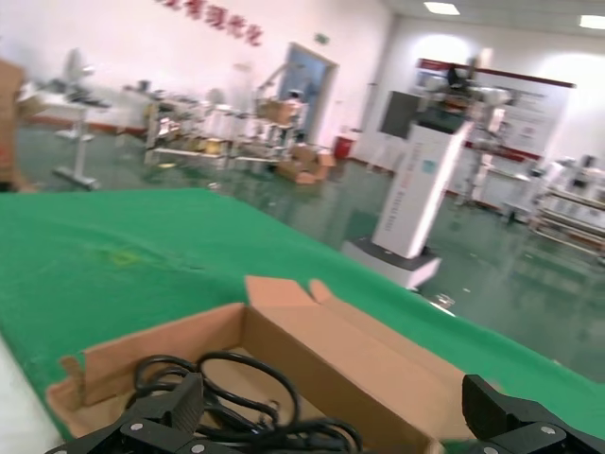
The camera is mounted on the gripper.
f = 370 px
[request] What's the distance between the spot at pixel x=230, y=276 and the spot at pixel x=192, y=305 in centimeters?
[reply] ~10 cm.
[request] Of the two, the spot at pixel x=312, y=435 and the spot at pixel x=468, y=109, which one is farther back?
[reply] The spot at pixel x=468, y=109.
[request] Quick one: the spot at pixel x=377, y=104 nearer the lens than the spot at pixel x=74, y=73?
[reply] No.
